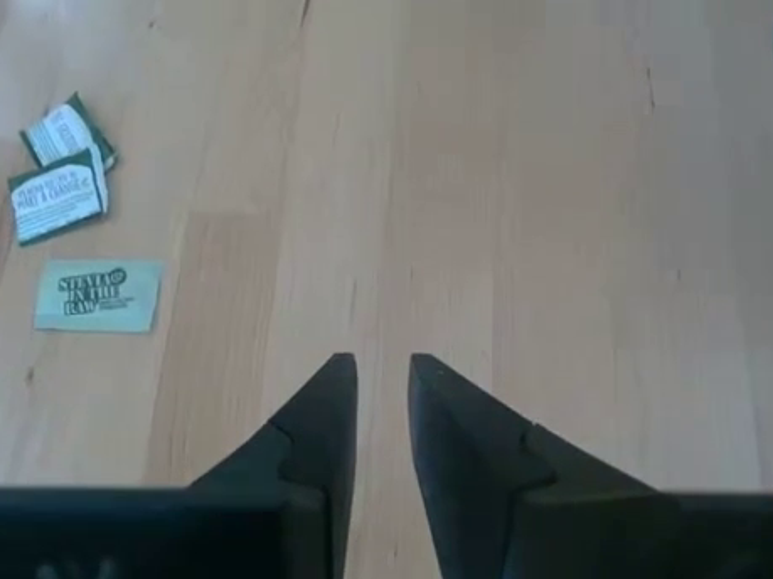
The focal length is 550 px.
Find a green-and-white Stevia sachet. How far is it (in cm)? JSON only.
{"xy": [66, 132], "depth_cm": 28.2}
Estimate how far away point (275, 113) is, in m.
0.269
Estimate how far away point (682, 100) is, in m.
0.236
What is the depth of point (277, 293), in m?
0.240
